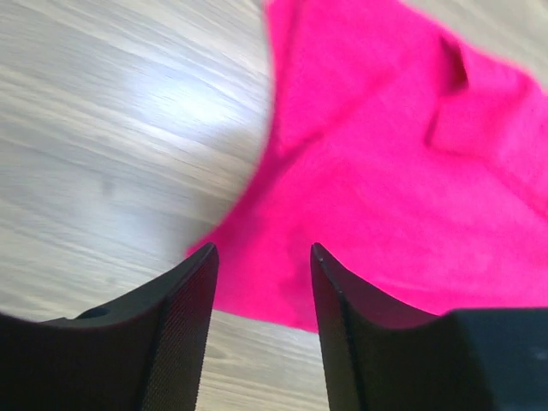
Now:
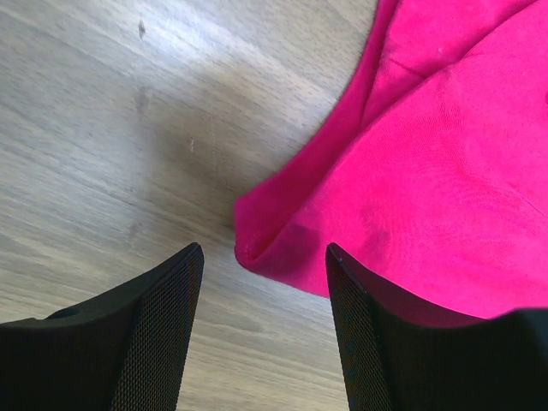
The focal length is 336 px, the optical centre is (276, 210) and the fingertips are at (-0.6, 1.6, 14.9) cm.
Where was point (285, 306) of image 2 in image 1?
[243, 334]
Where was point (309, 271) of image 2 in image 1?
[257, 299]
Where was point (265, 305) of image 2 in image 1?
[226, 334]
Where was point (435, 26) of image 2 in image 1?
[314, 105]
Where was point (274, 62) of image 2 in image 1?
[203, 146]
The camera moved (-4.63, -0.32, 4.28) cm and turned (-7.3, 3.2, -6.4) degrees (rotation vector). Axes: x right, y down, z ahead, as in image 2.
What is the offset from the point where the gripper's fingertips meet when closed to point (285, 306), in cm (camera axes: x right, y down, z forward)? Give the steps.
In image 1: (243, 334)
Lens distortion: small
With the camera's turn undone = (243, 334) rotated by (7.3, -3.2, 6.4) degrees = (215, 283)
Parallax in x = 215 − 285 = -70 px
Pixels from centre = 215 − 276 = -61 px
Depth = (focal length × move right − pixels from centre × move ahead) / parallax = (336 × (-4.63) − (-61) × 4.28) / (-70) = (-1555.68 − (-261.08)) / (-70) = -1294.6 / (-70) = 18.5 cm
Right of the camera = (x − centre x) × depth / focal length = (285 − 276) × 18.5 / 336 = 0.5 cm
Down from the camera = (y − centre y) × depth / focal length = (306 − 210) × 18.5 / 336 = 5.3 cm
From the fingertips = (right, down, depth) − fingertips = (0.5, 5.3, 18.5) − (-0.6, 1.6, 14.9) = (1.1, 3.7, 3.6) cm
Between the fingers? no
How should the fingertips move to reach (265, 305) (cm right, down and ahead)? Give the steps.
In image 1: (226, 334)
Lens distortion: small
With the camera's turn undone = (226, 334) rotated by (7.3, -3.2, 6.4) degrees = (198, 281)
Parallax in x = 198 − 265 = -67 px
Pixels from centre = 198 − 276 = -78 px
Depth = (focal length × move right − pixels from centre × move ahead) / parallax = (336 × (-4.63) − (-78) × 4.28) / (-67) = (-1555.68 − (-333.84)) / (-67) = -1221.84 / (-67) = 18.2 cm
Right of the camera = (x − centre x) × depth / focal length = (265 − 276) × 18.2 / 336 = -0.6 cm
Down from the camera = (y − centre y) × depth / focal length = (305 − 210) × 18.2 / 336 = 5.1 cm
From the fingertips = (right, down, depth) − fingertips = (-0.6, 5.1, 18.2) − (-0.6, 1.6, 14.9) = (0.0, 3.5, 3.3) cm
Between the fingers? no
